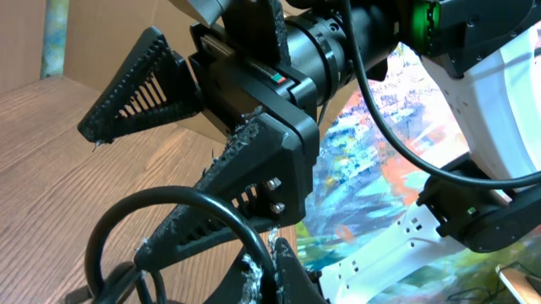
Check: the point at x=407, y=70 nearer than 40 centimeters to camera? no
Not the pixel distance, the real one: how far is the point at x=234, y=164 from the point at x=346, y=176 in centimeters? approx. 94.7 centimeters
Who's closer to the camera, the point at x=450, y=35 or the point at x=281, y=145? the point at x=281, y=145
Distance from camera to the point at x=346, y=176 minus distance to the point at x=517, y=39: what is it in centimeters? approx. 81.7 centimeters
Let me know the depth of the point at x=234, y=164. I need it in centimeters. approx. 10.6 centimeters
